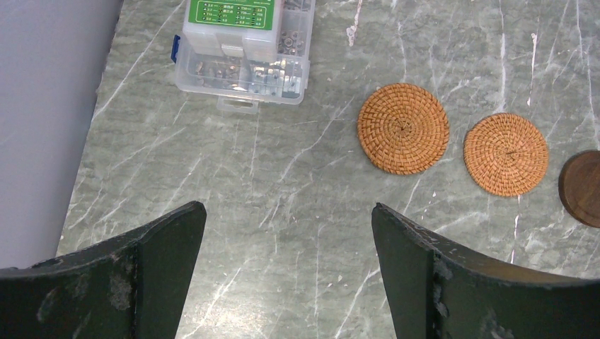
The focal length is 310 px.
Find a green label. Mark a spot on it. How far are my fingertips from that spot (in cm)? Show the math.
Where the fingertips would meet: at (286, 207), depth ≈ 14.9 cm
Green label: at (238, 13), depth ≈ 27.4 cm
Forward = object depth - fingertip depth = 27.4 - 14.9 = 12.5 cm
Right of the fingertips ≈ -4.8 cm
Down from the fingertips ≈ -16.0 cm
Straight-line distance = √(forward² + right² + down²) = √(12.5² + (-4.8)² + (-16.0)²) = 20.9 cm
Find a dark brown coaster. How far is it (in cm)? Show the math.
Position in the image: (580, 174)
Edges: (579, 154), (579, 220)
Apparent size = 220 - 154 = 66 px
Actual size ≈ 7.8 cm
Distance from the camera = focal length × actual size / apparent size = 310 × 7.8 / 66 = 36.6 cm
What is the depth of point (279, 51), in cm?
32.0
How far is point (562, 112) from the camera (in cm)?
36.6
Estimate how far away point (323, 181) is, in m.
0.349
